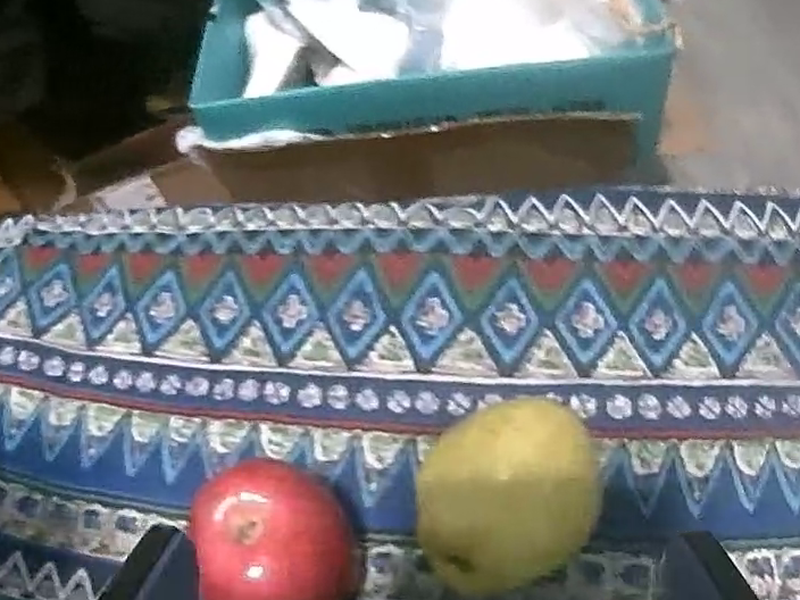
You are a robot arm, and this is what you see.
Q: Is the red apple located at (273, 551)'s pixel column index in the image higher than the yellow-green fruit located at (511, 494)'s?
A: no
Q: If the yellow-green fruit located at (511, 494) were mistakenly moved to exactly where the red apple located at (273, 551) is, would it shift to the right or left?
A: left
